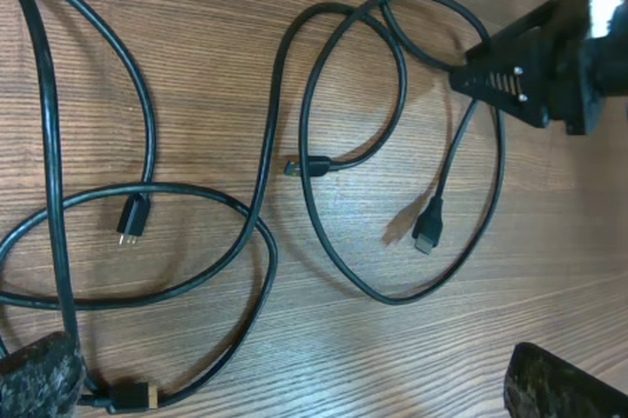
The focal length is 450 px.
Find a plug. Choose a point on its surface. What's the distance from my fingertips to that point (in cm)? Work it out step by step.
Where the fingertips would meet: pixel (295, 359), depth ≈ 9.5 cm
Plug: pixel (428, 226), depth ≈ 36.6 cm
Ahead = object depth - fingertip depth = 36.6 - 9.5 = 27.1 cm
Right of the fingertips ≈ 10.6 cm
Down from the fingertips ≈ -1.3 cm
Distance = √(ahead² + right² + down²) = √(27.1² + 10.6² + (-1.3)²) = 29.1 cm
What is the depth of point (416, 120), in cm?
35.7
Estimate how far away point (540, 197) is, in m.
0.47
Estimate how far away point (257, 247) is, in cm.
29.2
